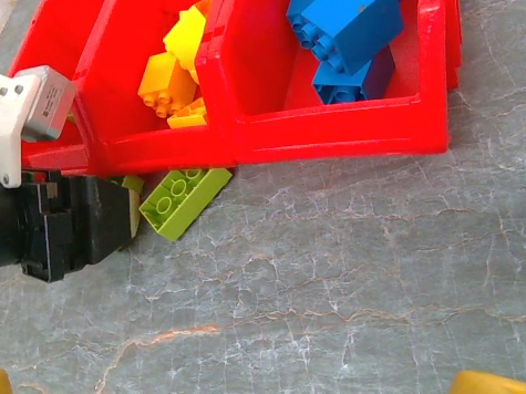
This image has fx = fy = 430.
Which direction, right or left as seen by the camera, moves the green lego at (174, 205) horizontally farther from the blue lego at (337, 87)?
left
In the camera view, does sliding the blue lego at (337, 87) away from the green lego at (174, 205) mean moving it left or right?
right
